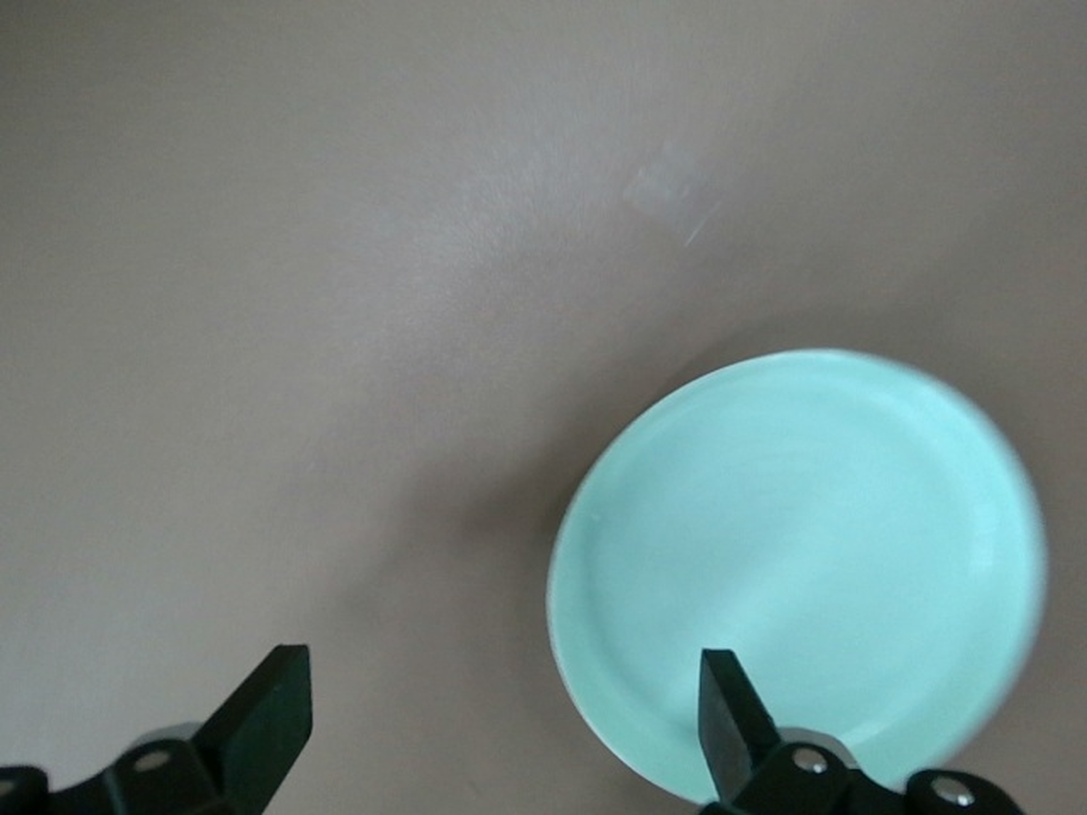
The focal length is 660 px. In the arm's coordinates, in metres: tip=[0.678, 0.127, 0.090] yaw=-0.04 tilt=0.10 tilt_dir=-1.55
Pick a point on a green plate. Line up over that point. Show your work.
Green plate: at (812, 513)
Going straight down, the gripper lands at: (520, 536)
Error right in the picture ≈ 0.109 m
Error up in the picture ≈ 0.007 m
Picture right, in the arm's axes = (cos(yaw), sin(yaw)) = (cos(-0.04), sin(-0.04)) = (0.999, -0.040)
Picture up, in the arm's axes = (-sin(yaw), cos(yaw)) = (0.040, 0.999)
Move = error right · picture right + error up · picture up = 0.109 · (0.999, -0.040) + 0.007 · (0.040, 0.999) = (0.109, 0.003) m
Target = tip + move = (0.678, 0.127) + (0.109, 0.003) = (0.787, 0.130) m
Distance to move = √(0.109² + 0.003²) = 0.109 m
Lined up before the move (within 0.02 m)? 0.109 ≥ 0.02, so no
